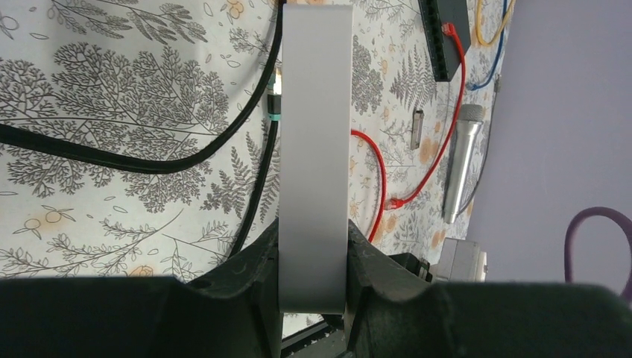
Tell me the distance from the camera to pixel (x=395, y=16). Give it in cm.
Answer:
39.3 centimetres, roughly.
From the camera's point of view, which is nearer: pixel (x=507, y=24) or pixel (x=217, y=274)?
Answer:
I'd say pixel (x=217, y=274).
In terms of distance to the camera, which is greater: pixel (x=13, y=154) or pixel (x=245, y=102)?
Answer:
Pixel (x=245, y=102) is deeper.
Can you tell how far pixel (x=586, y=63) is from the camera? Give it in cm.
Answer:
Looks like 71.1 centimetres.
